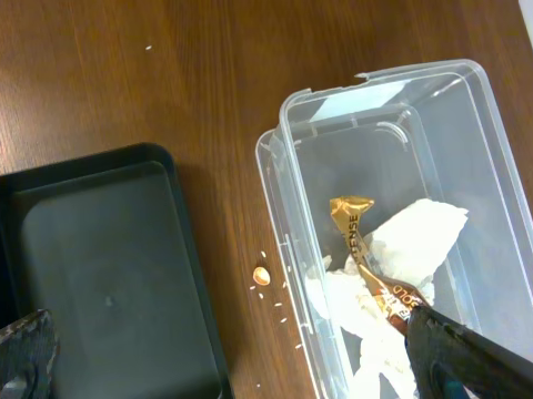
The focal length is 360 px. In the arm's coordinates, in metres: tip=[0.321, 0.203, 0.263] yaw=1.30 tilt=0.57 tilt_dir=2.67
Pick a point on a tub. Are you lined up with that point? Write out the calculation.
Tub: pixel (501, 144)
Going straight down, the gripper lands at: (199, 262)
Gap right in the image ≈ 0.254 m
Gap up in the image ≈ 0.107 m
Image right, in the arm's axes = (cos(yaw), sin(yaw)) = (cos(1.30), sin(1.30)) = (0.267, 0.964)
Image up, in the arm's axes = (-sin(yaw), cos(yaw)) = (-0.964, 0.267)
Move = gap right × image right + gap up × image up = 0.254 × (0.267, 0.964) + 0.107 × (-0.964, 0.267) = (-0.035, 0.273) m
Goal = tip + move = (0.321, 0.203) + (-0.035, 0.273) = (0.286, 0.476) m
Distance to move = √((-0.035)² + 0.273²) = 0.275 m
Lined up (within 0.02 m)? 0.275 ≥ 0.02, so no
